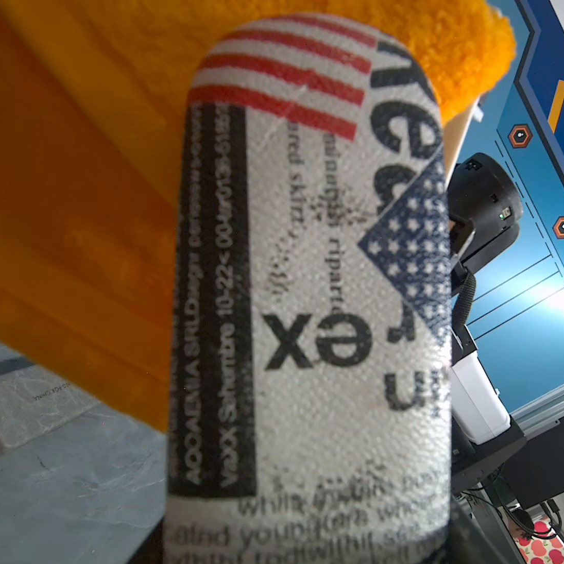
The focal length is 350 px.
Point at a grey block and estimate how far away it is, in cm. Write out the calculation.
Pixel: (14, 406)
Opposite edges: (9, 372), (37, 436)
Span in the image = √((37 − 9)² + (436 − 372)²) = 70 px
Actual span ≈ 6.5 cm
Distance from the camera = focal length × actual span / span in the image = 350 × 6.5 / 70 = 32.5 cm
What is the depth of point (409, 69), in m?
0.074
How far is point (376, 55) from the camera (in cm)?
7.3
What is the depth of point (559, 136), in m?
0.680
